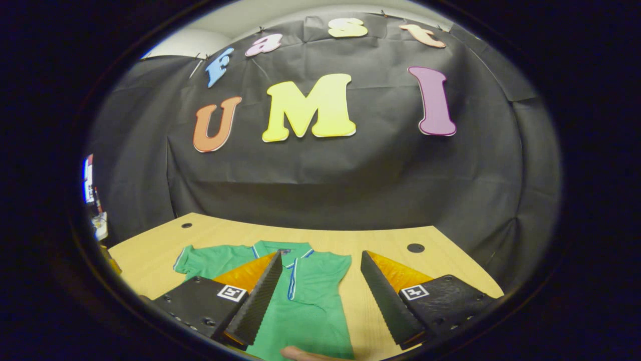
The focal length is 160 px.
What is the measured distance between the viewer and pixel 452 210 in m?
0.446

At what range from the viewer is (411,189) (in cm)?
48.4

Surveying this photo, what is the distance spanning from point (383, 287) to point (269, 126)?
2.068 ft

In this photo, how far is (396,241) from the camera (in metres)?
0.439

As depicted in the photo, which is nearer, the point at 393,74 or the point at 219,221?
the point at 393,74

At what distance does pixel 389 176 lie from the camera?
0.487 metres

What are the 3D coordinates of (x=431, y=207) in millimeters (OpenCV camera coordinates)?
(401, 93, 484)

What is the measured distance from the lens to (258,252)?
0.371 meters

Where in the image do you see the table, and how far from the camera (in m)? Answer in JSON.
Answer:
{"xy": [390, 250], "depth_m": 0.395}

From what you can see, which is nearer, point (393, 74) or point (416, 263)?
point (416, 263)

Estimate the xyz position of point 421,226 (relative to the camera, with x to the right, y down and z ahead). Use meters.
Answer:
(0.384, 0.182, 0.516)

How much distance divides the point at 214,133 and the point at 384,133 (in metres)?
0.730

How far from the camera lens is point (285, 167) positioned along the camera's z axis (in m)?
0.550

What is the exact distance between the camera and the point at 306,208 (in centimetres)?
56.5

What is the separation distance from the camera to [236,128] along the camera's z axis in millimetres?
578

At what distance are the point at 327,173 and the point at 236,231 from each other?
16.37 inches

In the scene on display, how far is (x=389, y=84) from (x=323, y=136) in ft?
1.089

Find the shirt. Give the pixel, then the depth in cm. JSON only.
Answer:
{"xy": [305, 296], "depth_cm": 23.5}

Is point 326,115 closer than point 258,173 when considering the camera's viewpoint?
Yes
